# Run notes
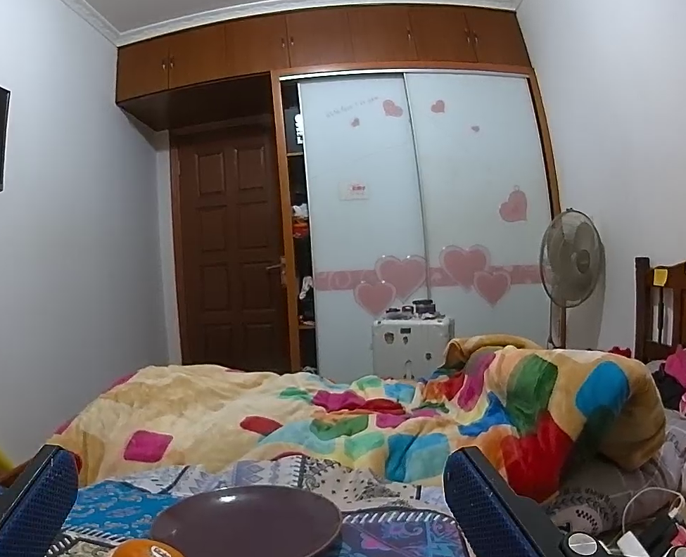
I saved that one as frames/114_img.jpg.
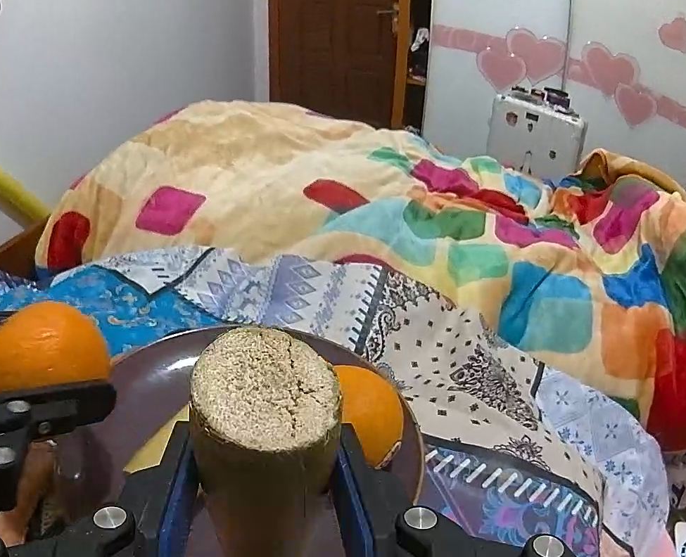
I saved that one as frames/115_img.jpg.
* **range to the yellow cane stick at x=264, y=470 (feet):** 0.3
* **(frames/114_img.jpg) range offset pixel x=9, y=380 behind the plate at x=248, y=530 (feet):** 2.9
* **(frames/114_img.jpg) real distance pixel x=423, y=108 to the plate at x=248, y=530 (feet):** 7.7
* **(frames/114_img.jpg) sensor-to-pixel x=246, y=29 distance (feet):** 7.6
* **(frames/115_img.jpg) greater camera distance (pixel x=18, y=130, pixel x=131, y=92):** pixel x=131, y=92
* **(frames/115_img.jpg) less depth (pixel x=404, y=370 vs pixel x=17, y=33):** pixel x=404, y=370
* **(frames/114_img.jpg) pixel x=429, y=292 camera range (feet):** 7.5
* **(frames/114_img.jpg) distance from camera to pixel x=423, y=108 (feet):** 7.5
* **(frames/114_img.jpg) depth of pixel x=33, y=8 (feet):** 4.7
